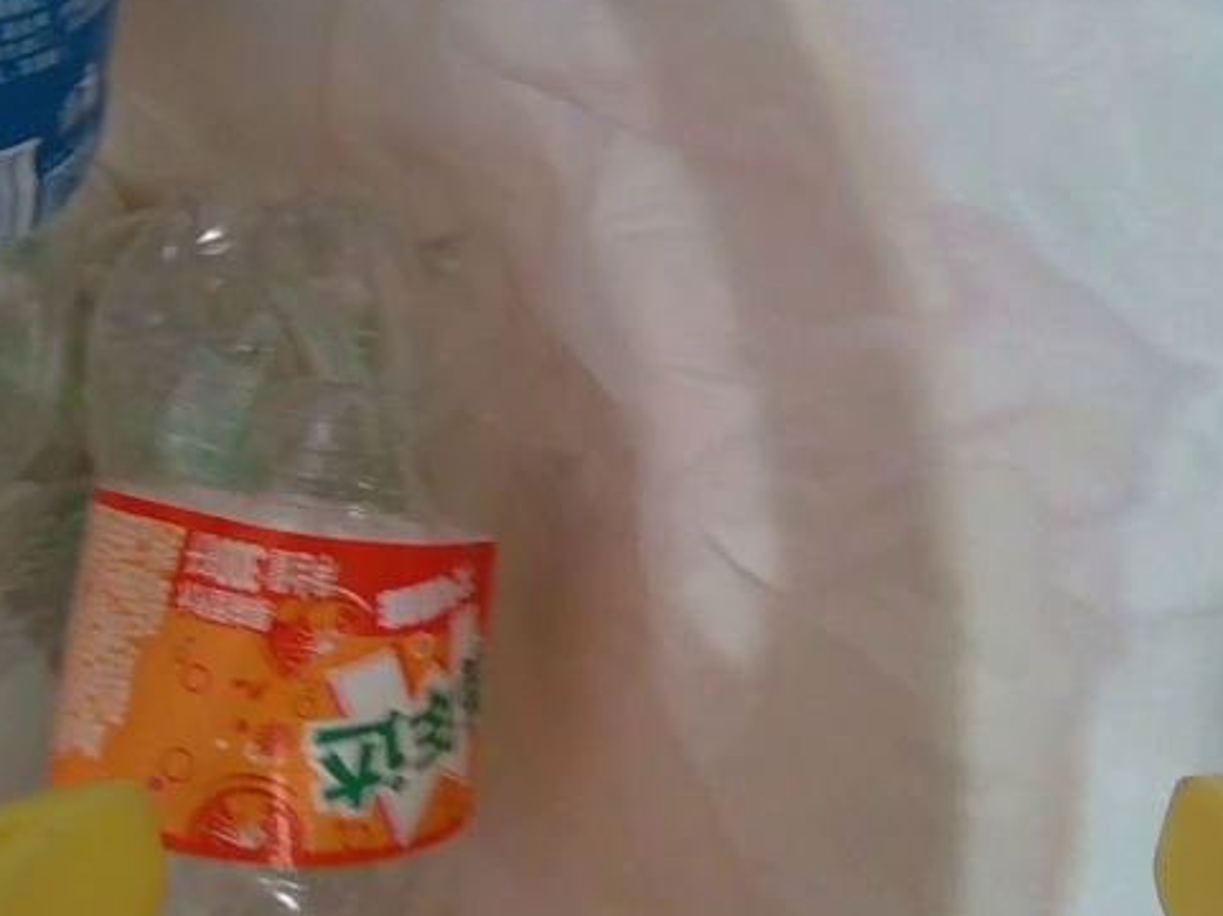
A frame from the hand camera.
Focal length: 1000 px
- Keeping the camera still, which direction would the orange-label bottle seen at (275, 678) have to move to be centred left-to-right in the image? Answer left or right.
- right
- Please say whether the orange-label bottle seen at (275, 678) is too wide for gripper fingers that open to 3 cm.
- yes
